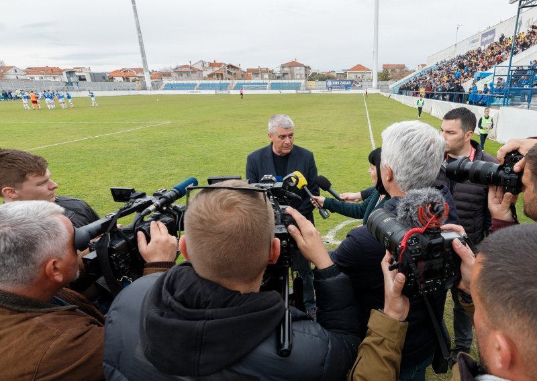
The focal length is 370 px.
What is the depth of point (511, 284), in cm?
51.2
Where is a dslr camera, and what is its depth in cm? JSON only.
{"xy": [418, 253], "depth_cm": 69.0}
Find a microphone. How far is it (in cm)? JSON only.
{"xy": [170, 196], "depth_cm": 108.5}
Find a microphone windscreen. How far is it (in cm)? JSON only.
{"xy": [415, 204], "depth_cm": 73.7}
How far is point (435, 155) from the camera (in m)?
0.950
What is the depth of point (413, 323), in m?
0.868
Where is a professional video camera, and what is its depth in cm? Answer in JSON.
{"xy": [124, 240], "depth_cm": 92.7}
